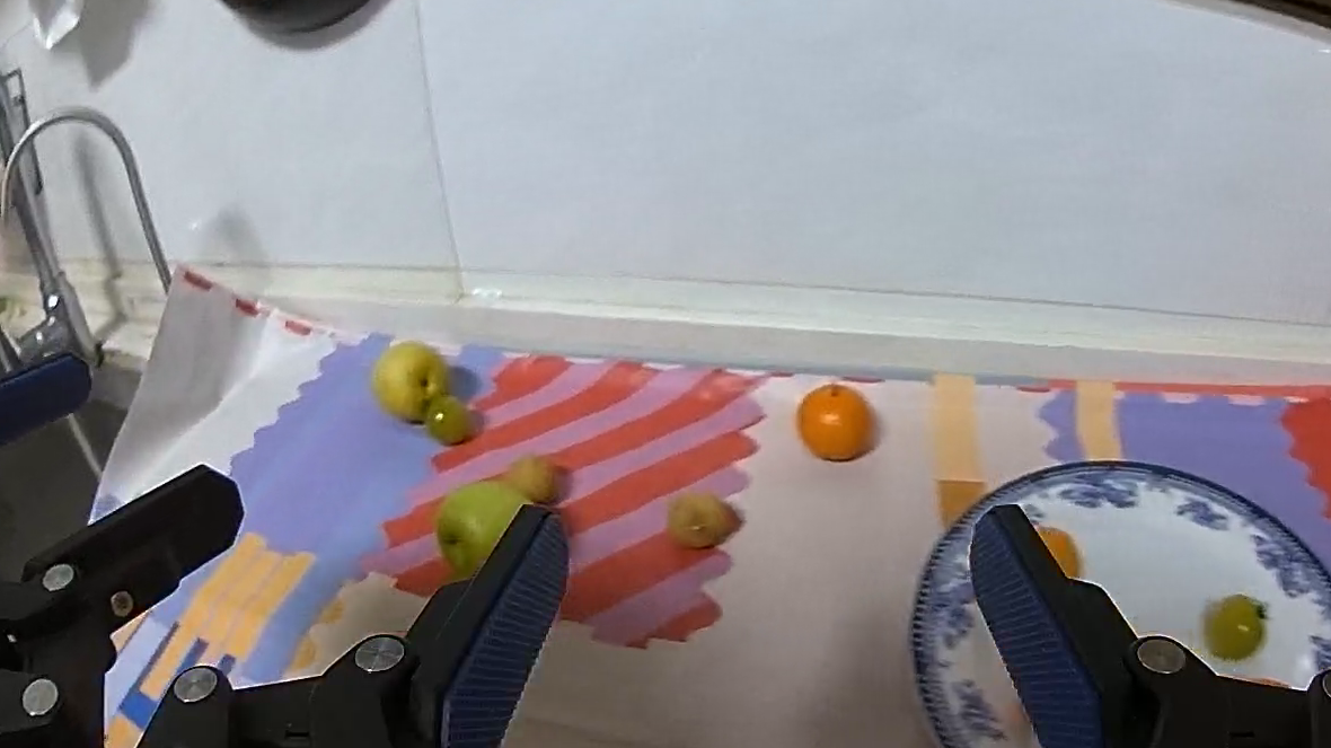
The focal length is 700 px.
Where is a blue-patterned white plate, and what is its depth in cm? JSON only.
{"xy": [1169, 543], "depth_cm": 29.0}
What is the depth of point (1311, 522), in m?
0.293
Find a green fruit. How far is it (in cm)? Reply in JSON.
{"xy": [474, 517], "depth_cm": 26.7}
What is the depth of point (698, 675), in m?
0.251
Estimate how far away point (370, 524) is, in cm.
31.3
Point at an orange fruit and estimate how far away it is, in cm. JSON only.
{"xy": [830, 415], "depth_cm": 35.2}
